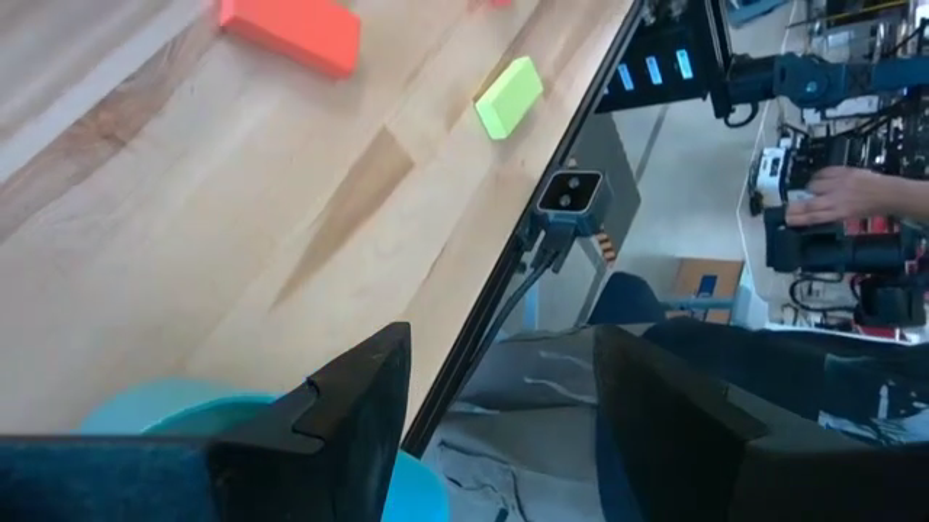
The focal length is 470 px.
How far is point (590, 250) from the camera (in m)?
2.173
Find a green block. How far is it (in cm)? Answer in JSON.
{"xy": [504, 103], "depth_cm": 32.8}
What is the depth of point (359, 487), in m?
0.070
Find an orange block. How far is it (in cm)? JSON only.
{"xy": [308, 29], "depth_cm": 21.5}
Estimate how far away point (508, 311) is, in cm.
35.3
